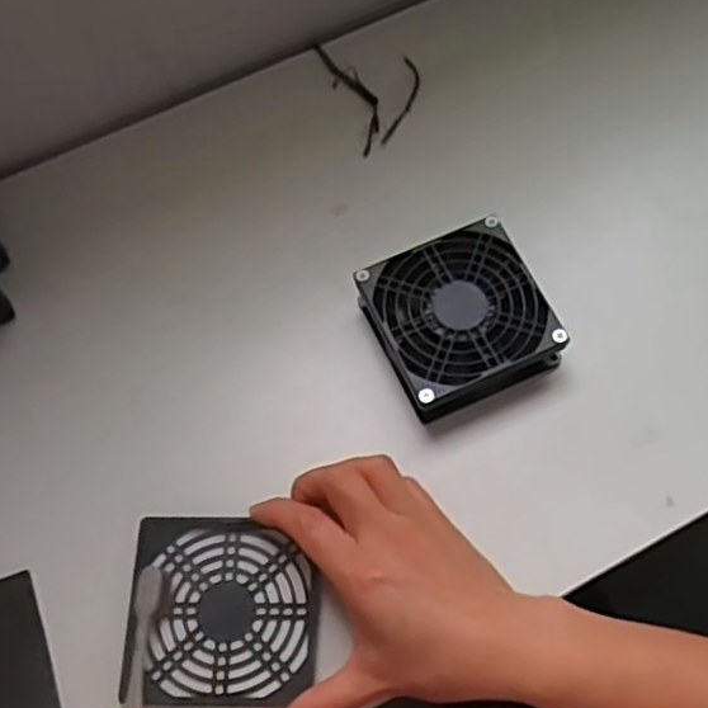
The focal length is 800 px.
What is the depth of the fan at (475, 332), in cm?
46.5
